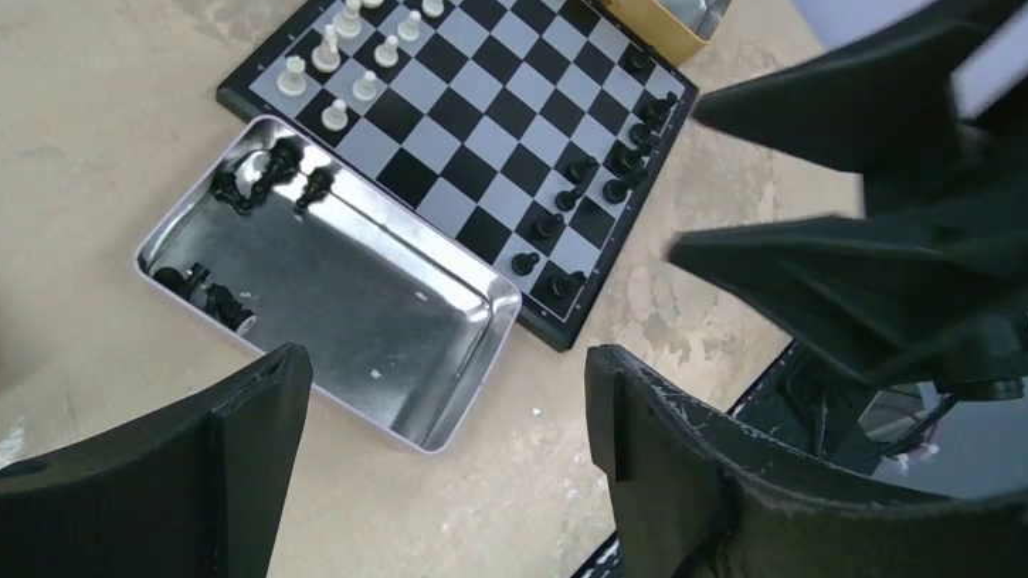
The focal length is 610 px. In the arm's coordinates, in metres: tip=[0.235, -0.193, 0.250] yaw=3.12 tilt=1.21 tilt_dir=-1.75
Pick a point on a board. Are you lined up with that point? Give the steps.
Board: at (514, 94)
Spot straight below the gripper: (320, 427)
Offset right in the picture ~ 0.116 m
Offset up in the picture ~ 0.244 m
Picture right, in the arm's axes = (cos(yaw), sin(yaw)) = (cos(3.12), sin(3.12)) = (-1.000, 0.022)
Picture up, in the arm's axes = (-sin(yaw), cos(yaw)) = (-0.022, -1.000)
Move = offset right * picture right + offset up * picture up = 0.116 * (-1.000, 0.022) + 0.244 * (-0.022, -1.000) = (-0.121, -0.241) m
Goal = tip + move = (0.235, -0.193) + (-0.121, -0.241) = (0.114, -0.434) m
Distance to move = sqrt((-0.121)**2 + (-0.241)**2) = 0.270 m
Lined up (within 0.02 m)? 0.270 >= 0.02, so no
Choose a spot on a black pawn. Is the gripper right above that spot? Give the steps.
Black pawn: at (525, 259)
Spot straight below the gripper: (320, 427)
Offset right in the picture ~ 0.122 m
Offset up in the picture ~ 0.112 m
Picture right, in the arm's axes = (cos(yaw), sin(yaw)) = (cos(3.12), sin(3.12)) = (-1.000, 0.022)
Picture up, in the arm's axes = (-sin(yaw), cos(yaw)) = (-0.022, -1.000)
Move = offset right * picture right + offset up * picture up = 0.122 * (-1.000, 0.022) + 0.112 * (-0.022, -1.000) = (-0.124, -0.109) m
Goal = tip + move = (0.235, -0.193) + (-0.124, -0.109) = (0.111, -0.302) m
Distance to move = sqrt((-0.124)**2 + (-0.109)**2) = 0.165 m
Lined up (within 0.02 m)? 0.165 >= 0.02, so no
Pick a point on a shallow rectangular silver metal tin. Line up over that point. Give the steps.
Shallow rectangular silver metal tin: at (363, 288)
Spot straight below the gripper: (320, 427)
Offset right in the picture ~ 0.018 m
Offset up in the picture ~ 0.085 m
Picture right, in the arm's axes = (cos(yaw), sin(yaw)) = (cos(3.12), sin(3.12)) = (-1.000, 0.022)
Picture up, in the arm's axes = (-sin(yaw), cos(yaw)) = (-0.022, -1.000)
Move = offset right * picture right + offset up * picture up = 0.018 * (-1.000, 0.022) + 0.085 * (-0.022, -1.000) = (-0.020, -0.085) m
Goal = tip + move = (0.235, -0.193) + (-0.020, -0.085) = (0.215, -0.278) m
Distance to move = sqrt((-0.020)**2 + (-0.085)**2) = 0.087 m
Lined up already (within 0.02 m)? 0.087 >= 0.02, so no
